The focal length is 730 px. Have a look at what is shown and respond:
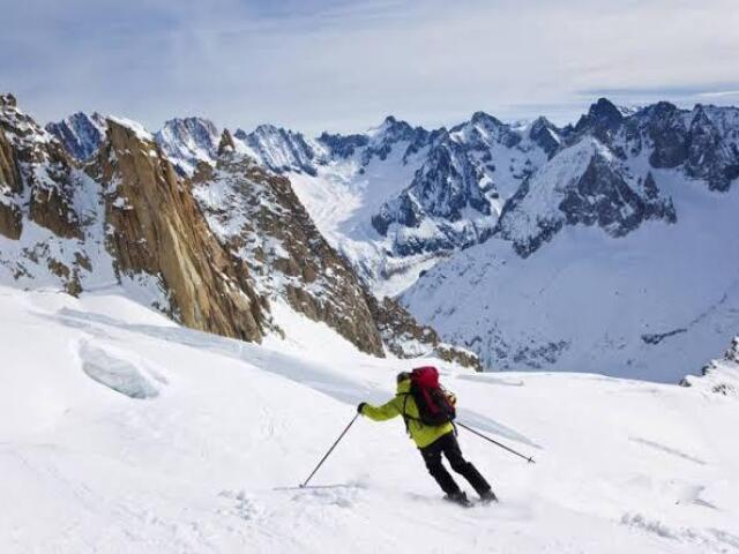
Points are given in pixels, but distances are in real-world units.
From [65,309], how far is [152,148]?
3330 cm

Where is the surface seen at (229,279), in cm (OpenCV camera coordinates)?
(-1517, 31, 7888)

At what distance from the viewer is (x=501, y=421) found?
2581cm

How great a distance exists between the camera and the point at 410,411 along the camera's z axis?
1128 cm

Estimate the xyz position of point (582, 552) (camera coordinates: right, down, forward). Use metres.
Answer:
(2.56, 3.31, 8.77)

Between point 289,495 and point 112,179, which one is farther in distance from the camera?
point 112,179

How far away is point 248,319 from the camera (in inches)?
3000

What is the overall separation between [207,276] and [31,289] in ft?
56.5

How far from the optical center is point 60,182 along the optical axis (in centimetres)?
6988

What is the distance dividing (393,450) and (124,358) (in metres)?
7.00

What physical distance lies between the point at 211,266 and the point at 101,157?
14887mm

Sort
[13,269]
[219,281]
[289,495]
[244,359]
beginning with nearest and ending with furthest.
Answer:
[289,495]
[244,359]
[13,269]
[219,281]

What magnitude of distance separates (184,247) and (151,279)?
510 centimetres

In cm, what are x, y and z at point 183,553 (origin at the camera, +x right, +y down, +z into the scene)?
(-208, 309, 814)

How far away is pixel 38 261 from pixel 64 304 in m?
15.1

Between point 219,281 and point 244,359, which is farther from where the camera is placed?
point 219,281

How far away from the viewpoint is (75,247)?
2621 inches

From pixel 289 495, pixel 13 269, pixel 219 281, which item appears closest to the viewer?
pixel 289 495

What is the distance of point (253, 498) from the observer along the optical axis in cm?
1001

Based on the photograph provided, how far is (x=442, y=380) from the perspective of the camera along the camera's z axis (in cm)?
3200

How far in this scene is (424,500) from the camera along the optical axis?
11031 mm

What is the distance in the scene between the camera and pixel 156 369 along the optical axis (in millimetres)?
17875

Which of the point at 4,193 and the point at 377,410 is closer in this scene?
the point at 377,410
